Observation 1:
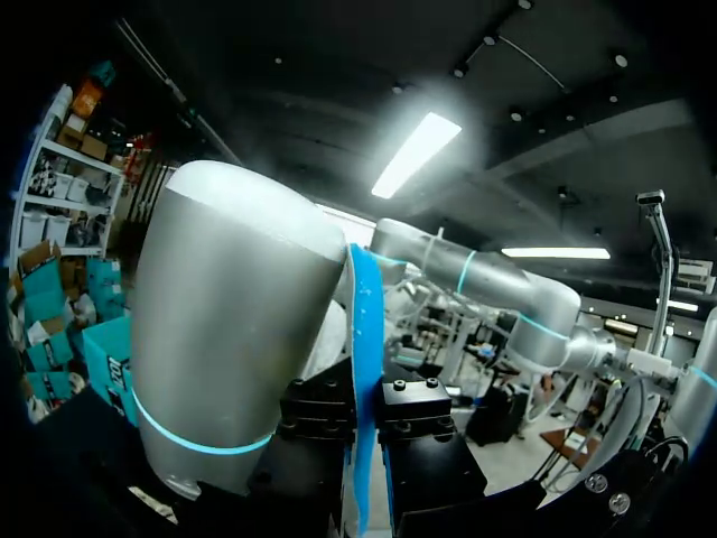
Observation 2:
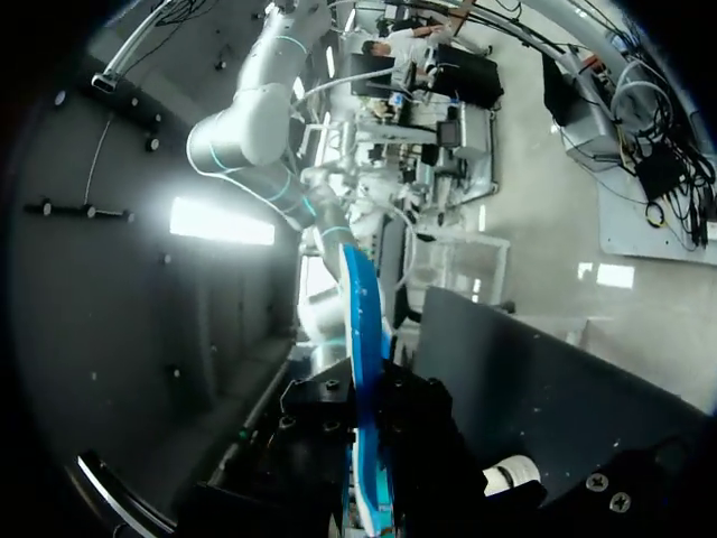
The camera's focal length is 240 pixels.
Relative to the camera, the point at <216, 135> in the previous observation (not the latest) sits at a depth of 2.8 meters.
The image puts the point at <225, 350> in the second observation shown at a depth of 3.4 meters.
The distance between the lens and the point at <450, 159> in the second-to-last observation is 2.5 meters.
